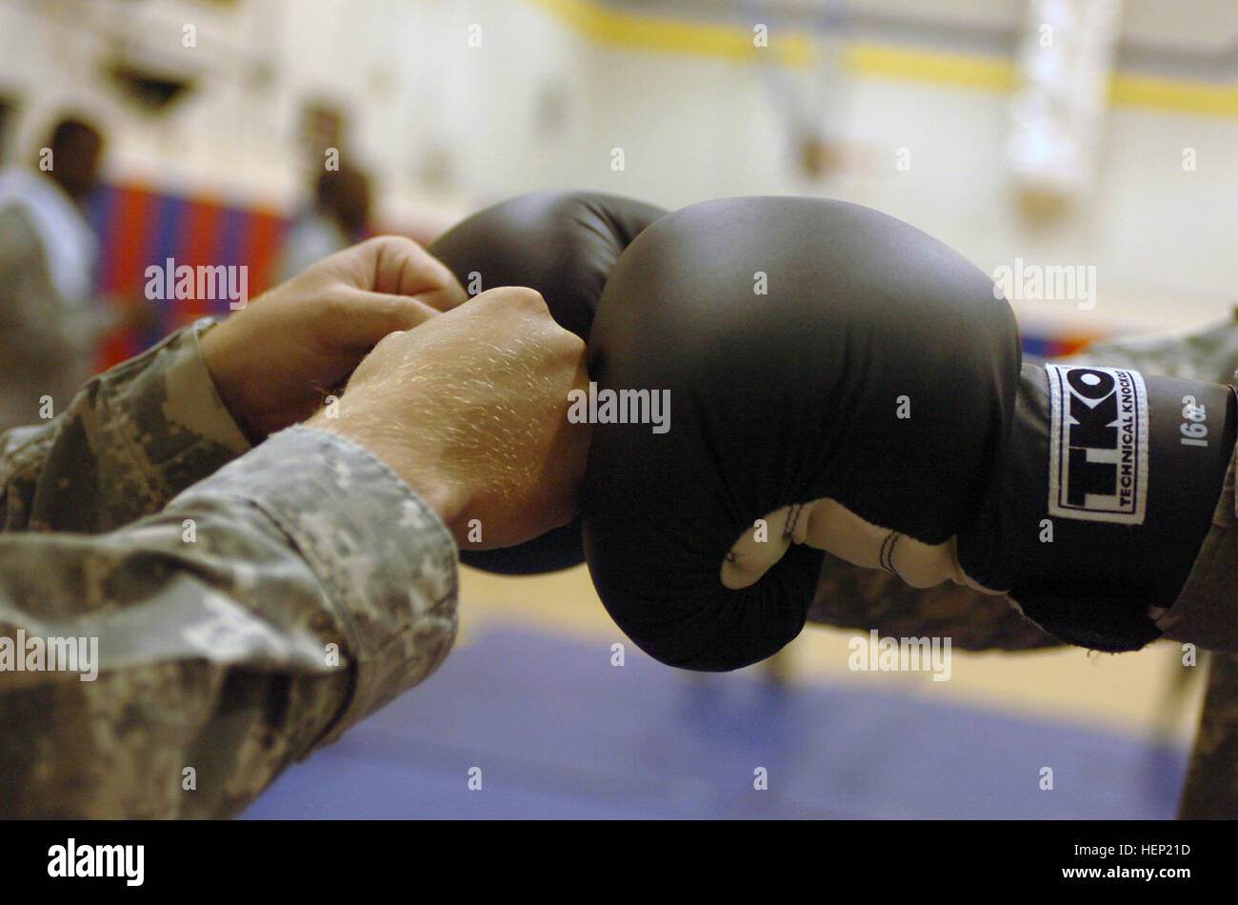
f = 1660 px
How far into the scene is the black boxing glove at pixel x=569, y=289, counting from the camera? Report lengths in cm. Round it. I'd say 74 cm.
